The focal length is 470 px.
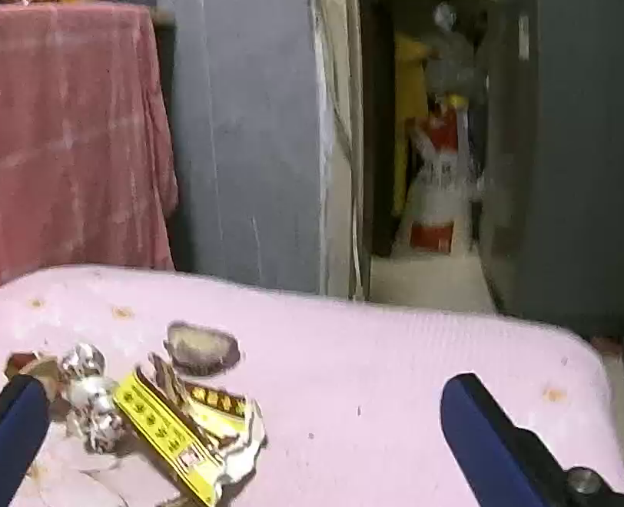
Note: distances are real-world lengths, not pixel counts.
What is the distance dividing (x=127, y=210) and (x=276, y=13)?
0.327 meters

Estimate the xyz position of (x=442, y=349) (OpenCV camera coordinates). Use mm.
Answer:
(78, 56, 268)

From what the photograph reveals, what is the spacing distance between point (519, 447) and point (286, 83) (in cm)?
60.1

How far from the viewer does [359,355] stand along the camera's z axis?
0.267 meters

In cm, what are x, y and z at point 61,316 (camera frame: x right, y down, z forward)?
(-16.9, 4.4, 28.7)

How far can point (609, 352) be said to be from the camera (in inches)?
39.92

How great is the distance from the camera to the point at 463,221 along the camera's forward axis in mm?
1533

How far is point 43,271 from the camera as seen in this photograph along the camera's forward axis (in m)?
0.363

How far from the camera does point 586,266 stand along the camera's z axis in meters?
0.964

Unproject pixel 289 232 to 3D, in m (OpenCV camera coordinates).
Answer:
(-0.034, -0.032, 0.706)

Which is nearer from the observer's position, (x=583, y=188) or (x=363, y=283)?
(x=363, y=283)

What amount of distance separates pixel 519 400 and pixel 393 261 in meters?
1.331

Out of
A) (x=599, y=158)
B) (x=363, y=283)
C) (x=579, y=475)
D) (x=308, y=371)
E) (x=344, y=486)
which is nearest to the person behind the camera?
(x=579, y=475)

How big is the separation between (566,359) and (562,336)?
3.2cm

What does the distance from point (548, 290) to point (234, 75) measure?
2.775ft

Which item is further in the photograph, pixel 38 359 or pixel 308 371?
pixel 308 371

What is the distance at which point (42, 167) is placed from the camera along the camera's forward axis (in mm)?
399

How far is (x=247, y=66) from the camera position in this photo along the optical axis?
2.013 ft

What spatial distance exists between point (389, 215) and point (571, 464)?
1392mm

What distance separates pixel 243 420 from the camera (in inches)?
7.96

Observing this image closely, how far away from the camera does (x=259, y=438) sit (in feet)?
0.670

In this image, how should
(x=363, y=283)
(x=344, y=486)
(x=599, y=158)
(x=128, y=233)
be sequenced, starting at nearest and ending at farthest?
(x=344, y=486) < (x=128, y=233) < (x=363, y=283) < (x=599, y=158)

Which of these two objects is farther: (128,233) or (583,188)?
(583,188)
